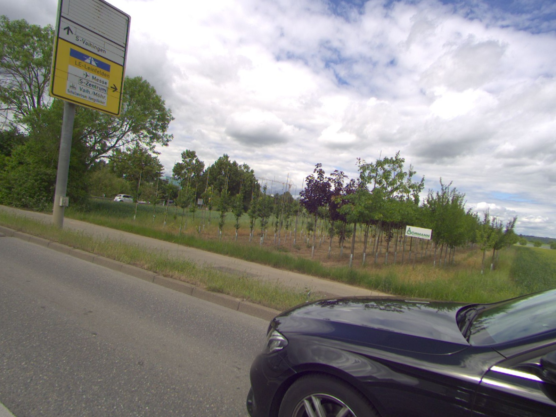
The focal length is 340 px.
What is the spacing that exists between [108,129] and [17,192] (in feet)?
23.8

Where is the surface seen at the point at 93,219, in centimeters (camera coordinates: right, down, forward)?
(-1136, 67, 2163)

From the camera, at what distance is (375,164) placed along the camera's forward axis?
16198 mm

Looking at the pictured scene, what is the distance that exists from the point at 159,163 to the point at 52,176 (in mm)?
28793

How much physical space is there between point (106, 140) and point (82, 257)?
24492 millimetres

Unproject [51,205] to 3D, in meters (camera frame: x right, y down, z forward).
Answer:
(-15.62, -0.16, 24.33)

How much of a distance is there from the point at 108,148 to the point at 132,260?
2749 cm

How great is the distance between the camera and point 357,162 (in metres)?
15.1

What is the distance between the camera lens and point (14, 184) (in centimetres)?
2446

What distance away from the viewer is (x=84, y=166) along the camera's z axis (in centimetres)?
2923

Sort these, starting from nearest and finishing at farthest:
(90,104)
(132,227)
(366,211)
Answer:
(90,104) < (366,211) < (132,227)

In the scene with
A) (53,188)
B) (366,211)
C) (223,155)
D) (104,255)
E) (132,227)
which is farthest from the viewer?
(223,155)

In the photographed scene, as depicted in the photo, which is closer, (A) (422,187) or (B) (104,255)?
(B) (104,255)

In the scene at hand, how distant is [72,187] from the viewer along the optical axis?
26212 mm

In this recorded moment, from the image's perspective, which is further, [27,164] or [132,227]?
[27,164]

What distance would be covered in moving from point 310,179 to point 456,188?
9618 millimetres

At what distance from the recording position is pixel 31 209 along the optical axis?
935 inches

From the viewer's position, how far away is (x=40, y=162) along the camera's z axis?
2517 cm

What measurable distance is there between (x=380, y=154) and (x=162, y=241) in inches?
460

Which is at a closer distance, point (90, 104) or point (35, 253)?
point (35, 253)

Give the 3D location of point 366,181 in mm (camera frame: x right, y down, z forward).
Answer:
(3973, -1162, 15287)

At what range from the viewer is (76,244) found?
8.34m

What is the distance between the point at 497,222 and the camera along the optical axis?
24.7 m
